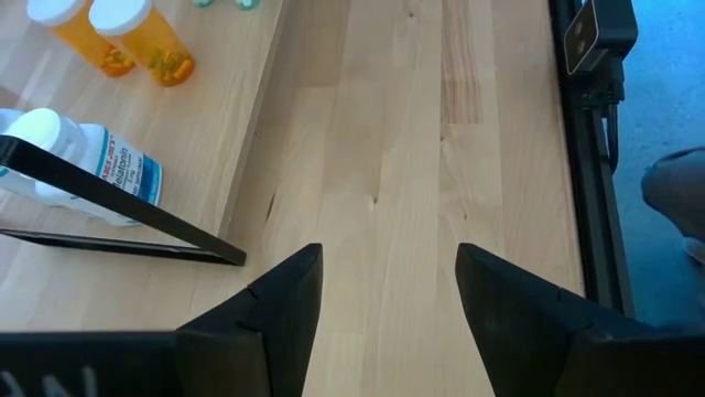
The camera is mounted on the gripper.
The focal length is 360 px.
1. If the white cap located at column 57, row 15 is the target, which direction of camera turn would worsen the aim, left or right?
right
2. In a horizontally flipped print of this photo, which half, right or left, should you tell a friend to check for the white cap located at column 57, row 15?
right
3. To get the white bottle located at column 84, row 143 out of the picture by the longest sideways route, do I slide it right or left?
right
